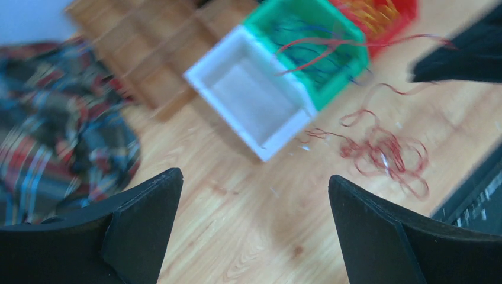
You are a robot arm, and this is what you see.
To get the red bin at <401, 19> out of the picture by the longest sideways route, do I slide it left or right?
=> Left.
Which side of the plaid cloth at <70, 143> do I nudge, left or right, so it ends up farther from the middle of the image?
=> Right.
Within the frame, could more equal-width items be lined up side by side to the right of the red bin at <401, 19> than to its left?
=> No.
